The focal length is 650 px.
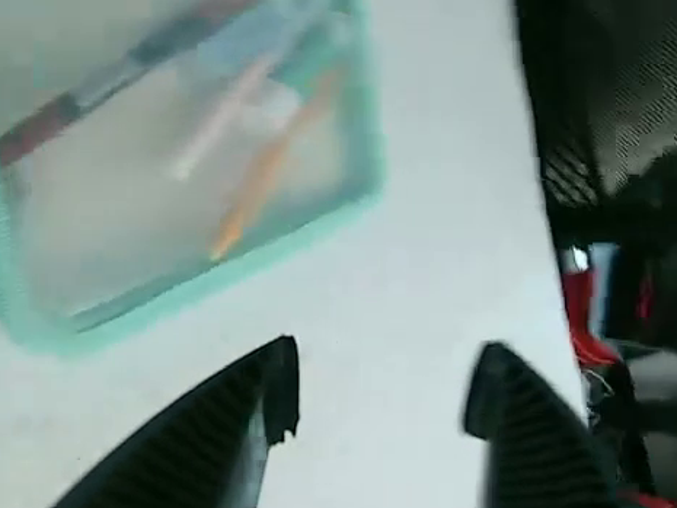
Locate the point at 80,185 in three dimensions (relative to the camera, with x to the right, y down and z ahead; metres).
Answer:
(-0.101, -0.027, 0.261)

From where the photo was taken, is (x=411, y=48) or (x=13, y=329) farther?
(x=411, y=48)

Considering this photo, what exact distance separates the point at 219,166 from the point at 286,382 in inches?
7.85

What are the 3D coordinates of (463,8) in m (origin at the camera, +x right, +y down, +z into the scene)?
(0.088, -0.172, 0.464)

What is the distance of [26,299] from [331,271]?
0.158 m

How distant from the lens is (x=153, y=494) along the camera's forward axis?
90 millimetres

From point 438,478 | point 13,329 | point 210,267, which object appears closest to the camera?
point 13,329

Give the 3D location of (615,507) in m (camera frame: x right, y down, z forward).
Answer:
(0.036, 0.033, 0.083)

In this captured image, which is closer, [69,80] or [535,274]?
[69,80]

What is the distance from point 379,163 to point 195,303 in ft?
0.492

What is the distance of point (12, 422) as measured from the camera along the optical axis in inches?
9.17

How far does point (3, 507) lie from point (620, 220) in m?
0.670

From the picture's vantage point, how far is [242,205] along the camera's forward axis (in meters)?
0.316

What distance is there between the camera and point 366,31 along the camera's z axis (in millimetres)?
389

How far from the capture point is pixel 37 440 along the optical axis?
0.238 metres

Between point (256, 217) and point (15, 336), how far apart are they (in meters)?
0.126

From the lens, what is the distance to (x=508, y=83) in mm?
499

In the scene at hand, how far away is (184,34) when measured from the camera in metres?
0.302

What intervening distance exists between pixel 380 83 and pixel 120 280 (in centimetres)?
20.5

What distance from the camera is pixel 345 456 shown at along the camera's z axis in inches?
13.57

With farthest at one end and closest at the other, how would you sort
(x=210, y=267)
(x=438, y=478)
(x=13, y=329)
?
(x=438, y=478)
(x=210, y=267)
(x=13, y=329)

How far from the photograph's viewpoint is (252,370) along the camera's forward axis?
0.121m

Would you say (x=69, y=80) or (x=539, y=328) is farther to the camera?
(x=539, y=328)
